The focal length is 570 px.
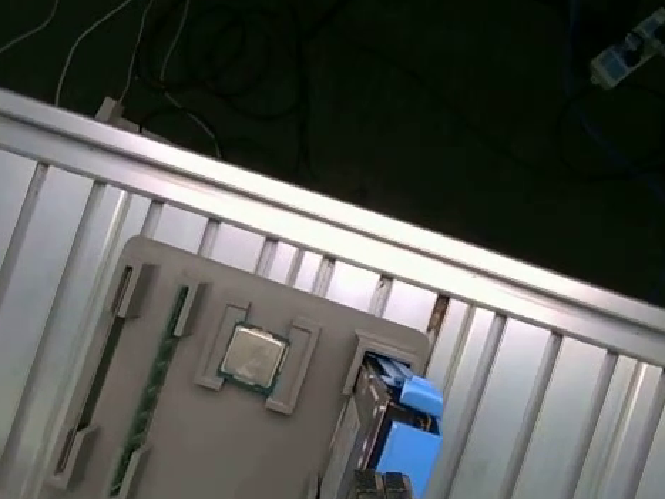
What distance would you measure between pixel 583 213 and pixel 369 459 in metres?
1.13

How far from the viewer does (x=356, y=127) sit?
1.22 meters

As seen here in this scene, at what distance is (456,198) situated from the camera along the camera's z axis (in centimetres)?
120.7

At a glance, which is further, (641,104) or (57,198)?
(641,104)

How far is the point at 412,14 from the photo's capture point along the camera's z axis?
123.4cm

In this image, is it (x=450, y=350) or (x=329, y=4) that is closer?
(x=450, y=350)

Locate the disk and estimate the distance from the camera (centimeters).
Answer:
(407, 429), 20.9 centimeters

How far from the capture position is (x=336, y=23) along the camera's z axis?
124.0 cm

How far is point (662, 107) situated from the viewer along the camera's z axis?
120.9cm

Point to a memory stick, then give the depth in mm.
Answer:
(145,408), 346 mm

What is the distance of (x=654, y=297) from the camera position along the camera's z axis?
3.897ft

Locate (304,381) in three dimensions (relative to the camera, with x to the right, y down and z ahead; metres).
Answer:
(-0.018, 0.085, 0.359)

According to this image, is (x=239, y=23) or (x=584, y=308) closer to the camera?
(x=584, y=308)

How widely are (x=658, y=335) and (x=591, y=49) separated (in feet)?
3.41

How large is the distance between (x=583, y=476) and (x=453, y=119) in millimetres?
964

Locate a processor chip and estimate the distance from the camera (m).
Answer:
[254, 355], 0.350 m

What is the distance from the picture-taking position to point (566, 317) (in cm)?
36.9

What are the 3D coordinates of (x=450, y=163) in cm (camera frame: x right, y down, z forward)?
(25.4, -18.4, 121.3)

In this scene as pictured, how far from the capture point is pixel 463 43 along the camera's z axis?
1226 millimetres

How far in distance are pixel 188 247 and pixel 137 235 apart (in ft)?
0.11
